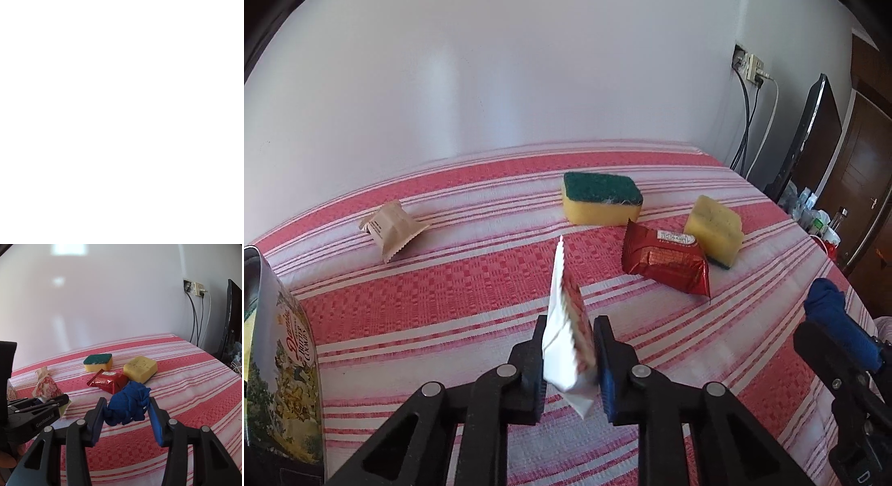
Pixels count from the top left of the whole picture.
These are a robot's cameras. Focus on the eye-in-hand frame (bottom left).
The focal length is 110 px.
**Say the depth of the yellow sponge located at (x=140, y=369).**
I'd say 228 mm.

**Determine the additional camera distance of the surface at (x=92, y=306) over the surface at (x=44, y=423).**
294 mm behind.

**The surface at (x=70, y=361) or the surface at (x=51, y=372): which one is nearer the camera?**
The surface at (x=51, y=372) is closer to the camera.

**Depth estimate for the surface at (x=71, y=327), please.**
Depth: 410 mm.

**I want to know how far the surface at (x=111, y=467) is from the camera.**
It's roughly 101 mm from the lens.

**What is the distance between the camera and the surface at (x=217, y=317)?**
544 mm, roughly.

